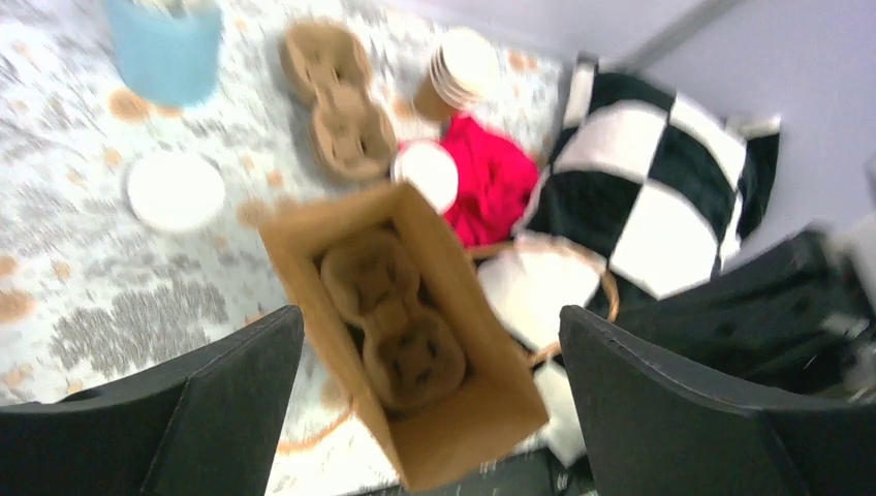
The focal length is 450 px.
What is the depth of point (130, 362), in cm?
44.8
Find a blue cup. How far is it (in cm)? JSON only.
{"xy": [165, 45], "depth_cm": 43.3}
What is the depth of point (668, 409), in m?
0.080
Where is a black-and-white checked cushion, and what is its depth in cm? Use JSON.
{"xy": [652, 193], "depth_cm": 61.4}
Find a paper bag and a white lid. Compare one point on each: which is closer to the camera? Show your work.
Paper bag: at (466, 429), depth ~ 39.7 cm
White lid: at (175, 183), depth ~ 48.5 cm
Comparison: 39.7 < 48.5
Answer: paper bag
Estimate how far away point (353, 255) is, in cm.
54.1
